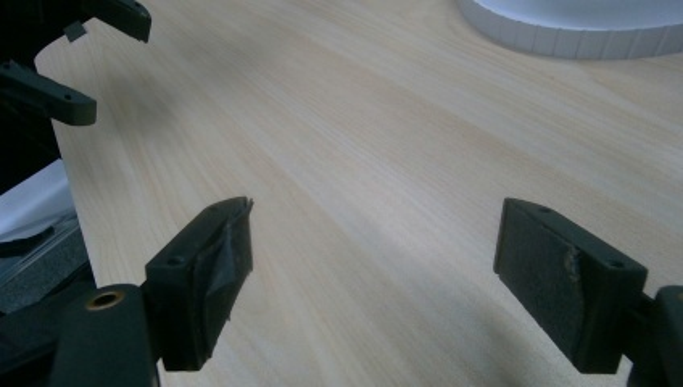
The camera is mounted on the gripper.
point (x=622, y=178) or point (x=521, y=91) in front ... point (x=622, y=178)
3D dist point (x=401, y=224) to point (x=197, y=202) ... 11.4 centimetres
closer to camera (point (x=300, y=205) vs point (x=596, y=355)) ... point (x=596, y=355)
